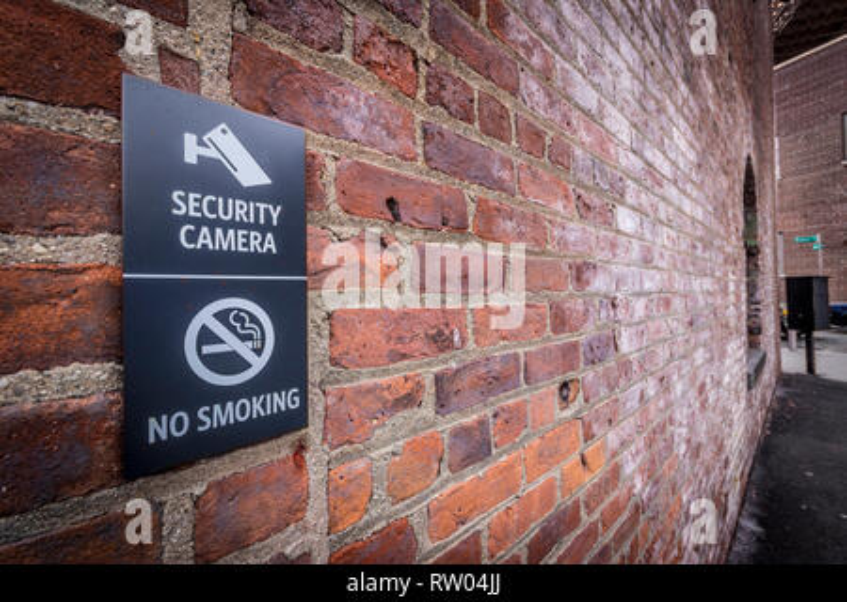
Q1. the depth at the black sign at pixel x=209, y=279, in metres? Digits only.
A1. 0.335

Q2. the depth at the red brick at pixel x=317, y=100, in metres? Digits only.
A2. 0.402

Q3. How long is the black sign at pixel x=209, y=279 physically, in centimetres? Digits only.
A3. 23.3

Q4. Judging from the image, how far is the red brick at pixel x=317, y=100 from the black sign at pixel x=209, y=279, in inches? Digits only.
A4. 6.7

